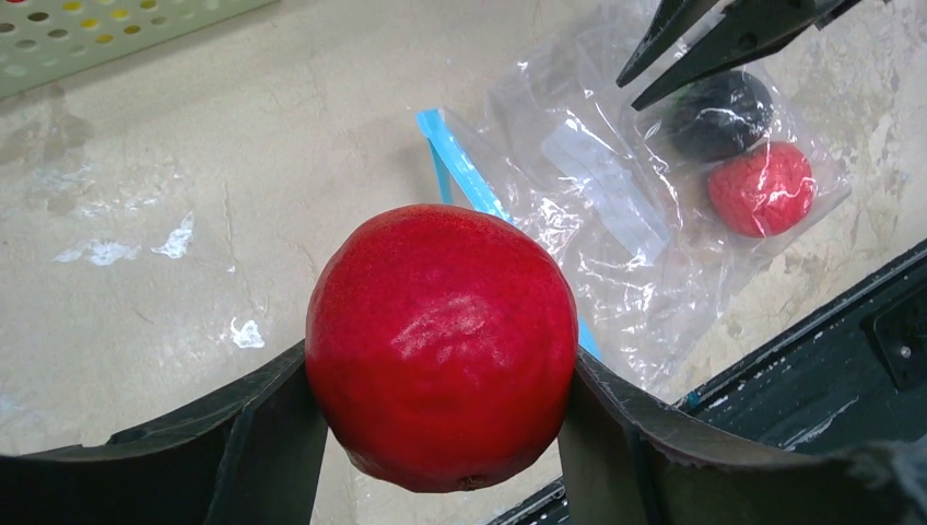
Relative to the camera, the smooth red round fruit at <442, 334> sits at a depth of 4 inches.
